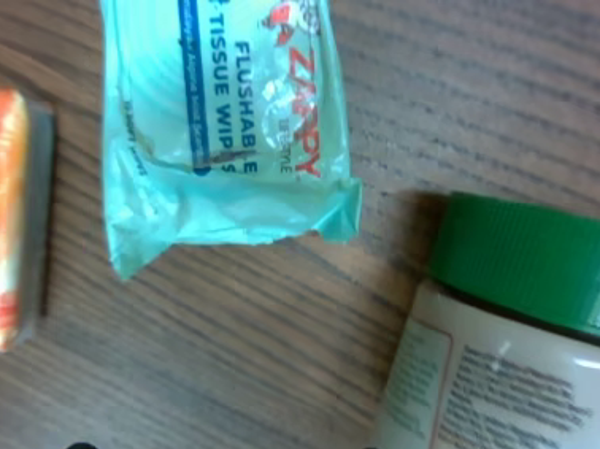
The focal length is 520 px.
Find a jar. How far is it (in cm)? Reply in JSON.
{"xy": [572, 327], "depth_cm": 10.4}
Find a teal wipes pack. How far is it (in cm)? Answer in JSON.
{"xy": [226, 157], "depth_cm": 13.6}
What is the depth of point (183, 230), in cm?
15.3
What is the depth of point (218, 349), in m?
0.175
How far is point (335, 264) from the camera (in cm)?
16.6
